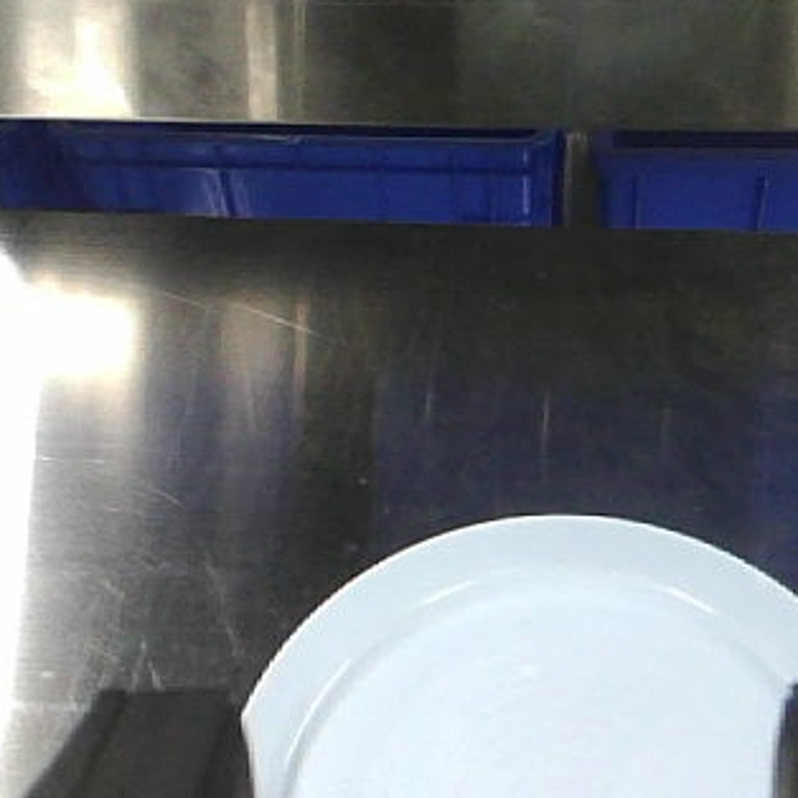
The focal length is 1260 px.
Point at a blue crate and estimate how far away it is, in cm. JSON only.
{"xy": [166, 169], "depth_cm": 96.5}
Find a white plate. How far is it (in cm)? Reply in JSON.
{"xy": [517, 738], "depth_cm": 36.1}
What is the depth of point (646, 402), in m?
0.458
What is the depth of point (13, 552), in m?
0.418
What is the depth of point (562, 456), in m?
0.441
